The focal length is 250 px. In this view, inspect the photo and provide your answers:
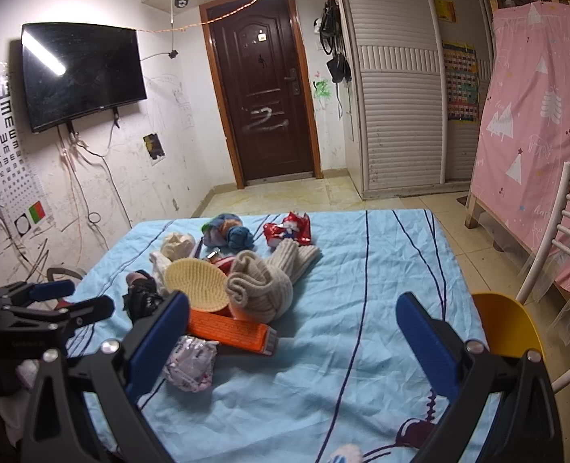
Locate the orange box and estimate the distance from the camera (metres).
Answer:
[231, 331], 0.200 metres

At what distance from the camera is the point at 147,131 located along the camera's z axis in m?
1.472

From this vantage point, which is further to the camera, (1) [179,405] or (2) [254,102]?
(2) [254,102]

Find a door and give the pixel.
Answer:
(263, 89)

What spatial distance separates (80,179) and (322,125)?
2.057 m

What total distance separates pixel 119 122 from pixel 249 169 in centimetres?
152.9

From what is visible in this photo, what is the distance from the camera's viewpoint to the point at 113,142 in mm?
1127

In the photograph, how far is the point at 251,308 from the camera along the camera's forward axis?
20.9cm

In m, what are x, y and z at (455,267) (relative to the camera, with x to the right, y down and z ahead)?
(0.201, 0.043, 0.243)

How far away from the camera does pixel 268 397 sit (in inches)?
6.47

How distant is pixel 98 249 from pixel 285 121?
1.959 m

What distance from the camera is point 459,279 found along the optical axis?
226 millimetres

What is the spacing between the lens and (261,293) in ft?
0.664

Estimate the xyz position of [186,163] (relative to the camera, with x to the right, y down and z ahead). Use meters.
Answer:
(-0.888, -0.603, 2.058)

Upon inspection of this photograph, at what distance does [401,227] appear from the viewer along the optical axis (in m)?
0.328

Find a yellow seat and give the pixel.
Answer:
(505, 323)

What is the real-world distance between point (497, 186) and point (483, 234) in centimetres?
43.6

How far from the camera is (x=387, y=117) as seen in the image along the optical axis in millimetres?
1588

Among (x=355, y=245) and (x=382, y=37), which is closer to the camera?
(x=355, y=245)

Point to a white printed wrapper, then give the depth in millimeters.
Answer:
[188,362], 170 millimeters

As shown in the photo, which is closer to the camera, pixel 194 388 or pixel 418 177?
pixel 194 388

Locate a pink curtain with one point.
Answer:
(550, 113)
